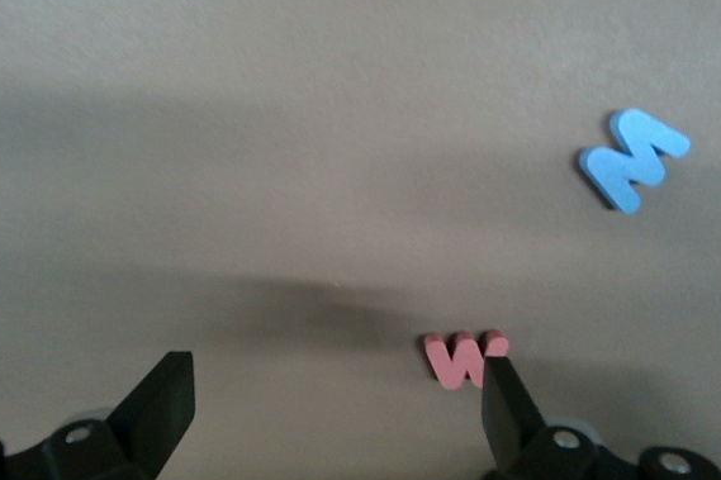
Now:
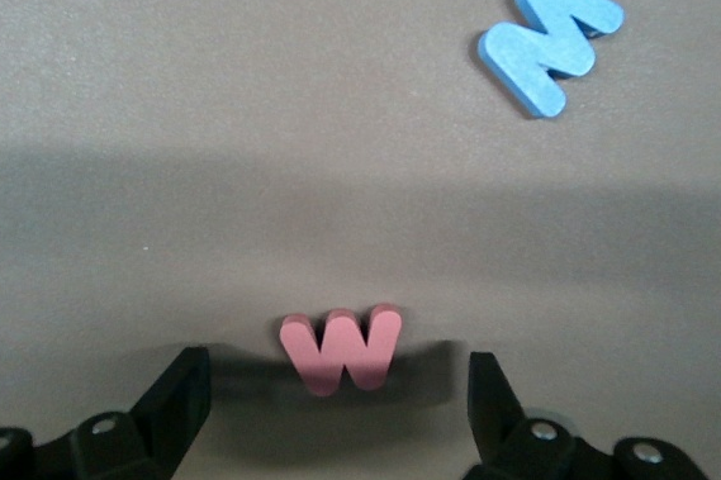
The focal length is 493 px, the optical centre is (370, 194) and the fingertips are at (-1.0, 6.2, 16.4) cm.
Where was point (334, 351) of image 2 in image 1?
[461, 361]
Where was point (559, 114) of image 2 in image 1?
[634, 212]
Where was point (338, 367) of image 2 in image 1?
[463, 372]
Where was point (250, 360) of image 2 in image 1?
[400, 361]
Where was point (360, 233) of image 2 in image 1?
[482, 282]
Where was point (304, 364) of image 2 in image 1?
[440, 367]
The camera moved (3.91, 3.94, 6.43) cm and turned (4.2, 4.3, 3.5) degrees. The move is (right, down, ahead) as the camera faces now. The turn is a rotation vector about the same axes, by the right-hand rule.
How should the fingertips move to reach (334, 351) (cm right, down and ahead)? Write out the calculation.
Same point in image 1: (461, 361)
Lens distortion: small
With the camera's turn undone = (461, 361) rotated by (-4.2, -4.3, -3.5) degrees = (436, 395)
Disparity in x = 436 - 334 = 102 px
Pixels from centre = 436 - 370 = 66 px
Depth = (focal length * move right - pixels from centre * move ahead) / disparity = (493 * 3.91 - 66 * 6.43) / 102 = (1927.63 - 424.38) / 102 = 1503.25 / 102 = 14.7 cm
Right of the camera = (x - centre x) * depth / focal length = (334 - 370) * 14.7 / 493 = -1.1 cm
Down from the camera = (y - centre y) * depth / focal length = (351 - 194) * 14.7 / 493 = 4.7 cm
From the fingertips = (right, down, depth) - fingertips = (-1.1, 4.7, 14.7) - (-1.0, 6.2, 16.4) = (-0.1, -1.5, -1.7) cm
Is that point where the fingertips would close? maybe
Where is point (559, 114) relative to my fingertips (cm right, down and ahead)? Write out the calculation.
Same point in image 1: (634, 212)
Lens distortion: small
With the camera's turn undone = (634, 212) rotated by (-4.2, -4.3, -3.5) degrees = (591, 232)
Disparity in y = 232 - 114 = 118 px
Pixels from centre = 232 - 194 = 38 px
Depth = (focal length * move down - pixels from centre * move ahead) / disparity = (493 * 3.94 - 38 * 6.43) / 118 = (1942.42 - 244.34) / 118 = 1698.08 / 118 = 14.4 cm
Right of the camera = (x - centre x) * depth / focal length = (559 - 370) * 14.4 / 493 = 5.5 cm
Down from the camera = (y - centre y) * depth / focal length = (114 - 194) * 14.4 / 493 = -2.3 cm
From the fingertips = (right, down, depth) - fingertips = (5.5, -2.3, 14.4) - (-1.0, 6.2, 16.4) = (6.5, -8.5, -2.0) cm
Is that point where the fingertips would close? no
